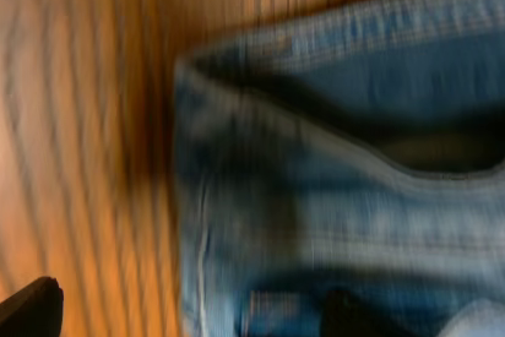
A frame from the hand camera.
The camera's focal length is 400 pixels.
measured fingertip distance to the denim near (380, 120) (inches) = 2.9
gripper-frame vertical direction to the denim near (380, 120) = up
